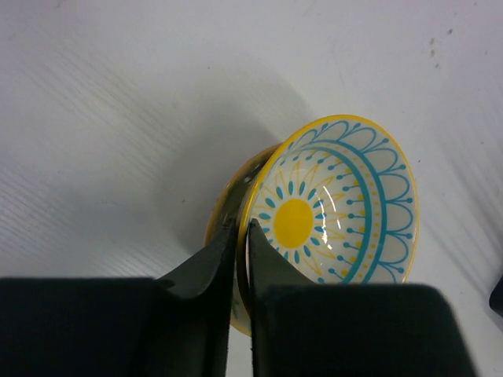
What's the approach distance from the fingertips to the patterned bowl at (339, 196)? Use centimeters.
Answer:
Around 4.9 cm to go.
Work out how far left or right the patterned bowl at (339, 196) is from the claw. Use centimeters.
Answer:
Estimate: 6.2 cm to the right.
